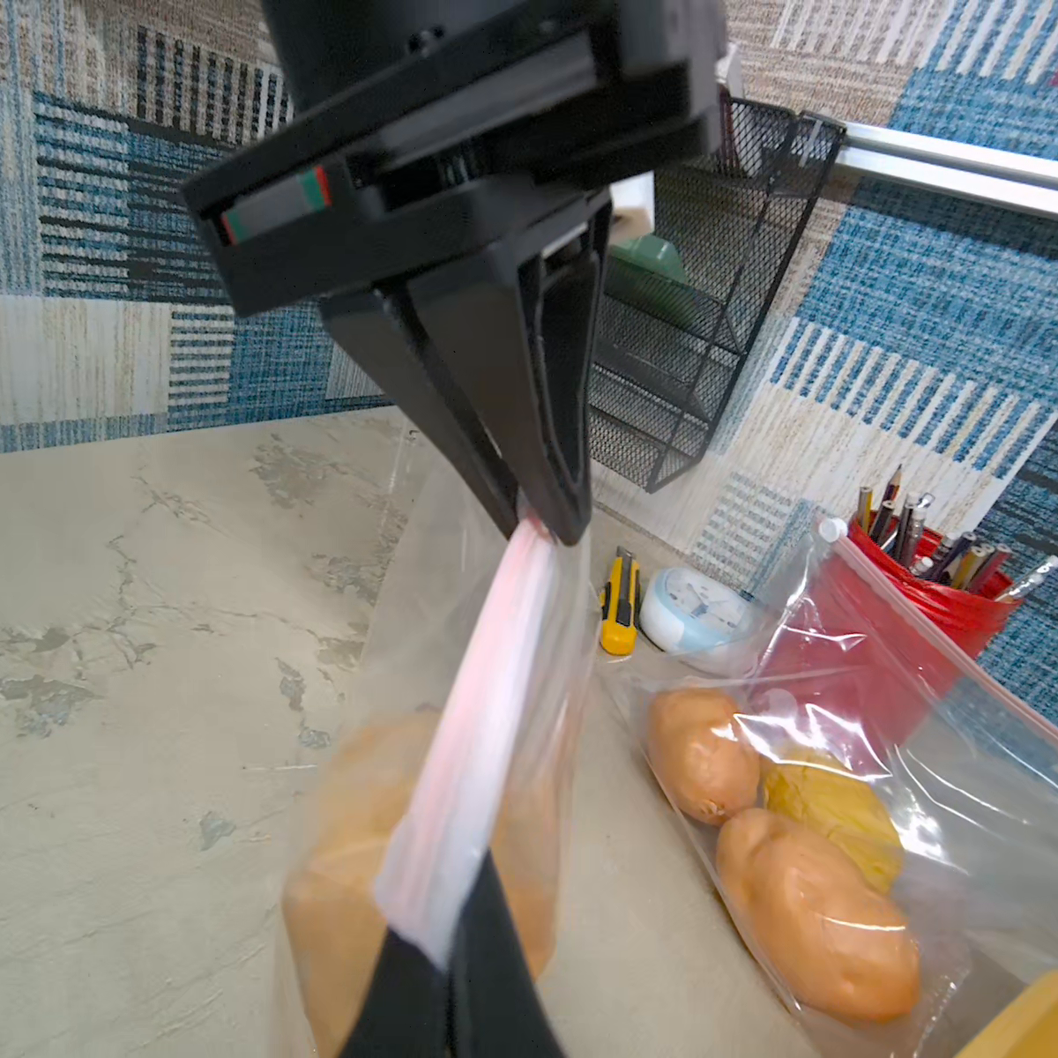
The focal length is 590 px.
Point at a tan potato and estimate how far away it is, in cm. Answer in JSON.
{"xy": [831, 935], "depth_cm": 26.1}
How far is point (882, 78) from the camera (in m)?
0.49
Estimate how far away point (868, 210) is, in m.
0.52
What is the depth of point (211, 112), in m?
0.54
